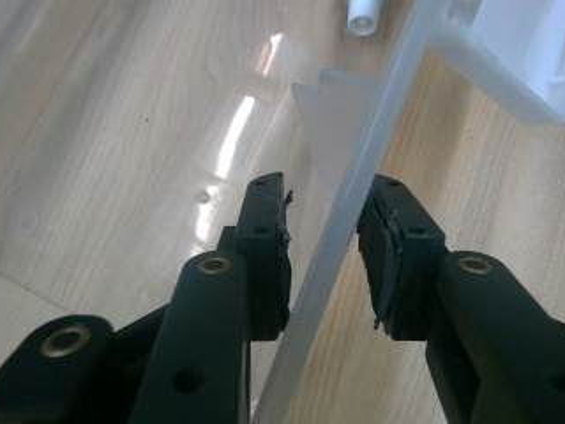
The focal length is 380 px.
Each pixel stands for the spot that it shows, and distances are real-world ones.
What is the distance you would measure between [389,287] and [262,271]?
0.028 meters

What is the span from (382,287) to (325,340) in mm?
78

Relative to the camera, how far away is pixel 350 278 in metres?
0.160

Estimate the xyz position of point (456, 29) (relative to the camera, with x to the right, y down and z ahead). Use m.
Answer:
(0.039, -0.041, 0.085)

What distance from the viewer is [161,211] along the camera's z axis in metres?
0.182

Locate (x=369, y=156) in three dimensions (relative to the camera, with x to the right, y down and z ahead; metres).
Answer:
(0.019, -0.012, 0.085)

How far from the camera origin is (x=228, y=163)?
182 mm

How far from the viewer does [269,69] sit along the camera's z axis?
0.190 m

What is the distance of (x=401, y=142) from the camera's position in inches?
6.70

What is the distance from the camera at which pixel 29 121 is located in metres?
0.207

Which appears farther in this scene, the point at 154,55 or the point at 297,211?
the point at 154,55

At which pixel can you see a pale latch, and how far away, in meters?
[539,62], 0.102 meters

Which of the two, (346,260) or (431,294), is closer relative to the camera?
(431,294)

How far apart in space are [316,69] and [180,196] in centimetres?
8.9

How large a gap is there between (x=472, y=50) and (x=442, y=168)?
82 mm

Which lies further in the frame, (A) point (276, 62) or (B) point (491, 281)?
(A) point (276, 62)

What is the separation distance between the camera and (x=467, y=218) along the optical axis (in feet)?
0.518

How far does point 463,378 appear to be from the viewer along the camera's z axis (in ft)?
0.223
